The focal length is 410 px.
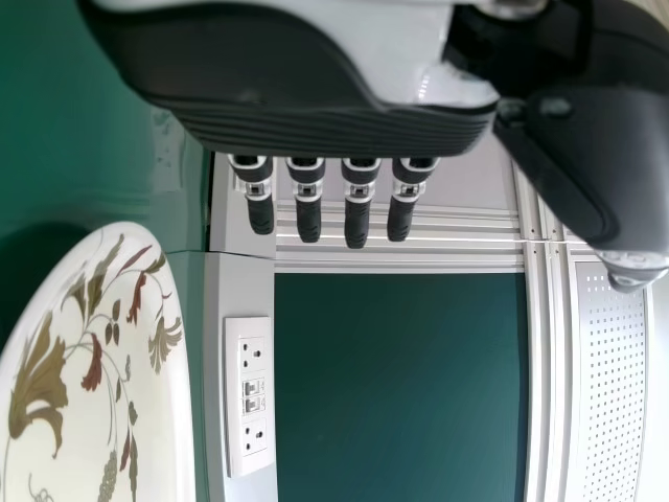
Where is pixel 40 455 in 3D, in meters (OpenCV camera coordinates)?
(-0.087, 0.062, 0.086)

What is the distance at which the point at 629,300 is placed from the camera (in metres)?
0.54

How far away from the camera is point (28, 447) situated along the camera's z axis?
8.2 centimetres

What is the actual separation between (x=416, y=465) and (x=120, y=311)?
0.43 metres

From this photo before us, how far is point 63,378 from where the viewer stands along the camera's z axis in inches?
4.21

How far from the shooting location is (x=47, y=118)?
4.65 inches

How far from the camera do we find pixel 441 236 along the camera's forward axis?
50.4 centimetres

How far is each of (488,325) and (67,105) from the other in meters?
0.50

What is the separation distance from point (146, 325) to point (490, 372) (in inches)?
17.00

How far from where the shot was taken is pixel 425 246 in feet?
1.64

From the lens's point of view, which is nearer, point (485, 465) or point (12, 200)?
point (12, 200)

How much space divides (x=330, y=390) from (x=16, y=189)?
40.5 centimetres

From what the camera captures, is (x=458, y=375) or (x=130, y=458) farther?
(x=458, y=375)

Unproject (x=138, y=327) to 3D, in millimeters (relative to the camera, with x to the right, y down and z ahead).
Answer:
(-102, 44, 183)

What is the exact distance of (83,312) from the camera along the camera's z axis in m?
0.12

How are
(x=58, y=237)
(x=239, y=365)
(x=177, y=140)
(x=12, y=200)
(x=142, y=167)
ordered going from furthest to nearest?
1. (x=239, y=365)
2. (x=177, y=140)
3. (x=142, y=167)
4. (x=58, y=237)
5. (x=12, y=200)

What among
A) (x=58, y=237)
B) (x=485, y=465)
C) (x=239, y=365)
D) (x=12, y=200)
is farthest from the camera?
(x=485, y=465)

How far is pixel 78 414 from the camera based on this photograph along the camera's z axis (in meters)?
0.11

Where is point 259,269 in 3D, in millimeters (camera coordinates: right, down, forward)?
(-93, 33, 443)

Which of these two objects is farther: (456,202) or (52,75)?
(456,202)

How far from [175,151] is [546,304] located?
48.4cm

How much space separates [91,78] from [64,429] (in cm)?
13.9

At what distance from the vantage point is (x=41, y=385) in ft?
0.31
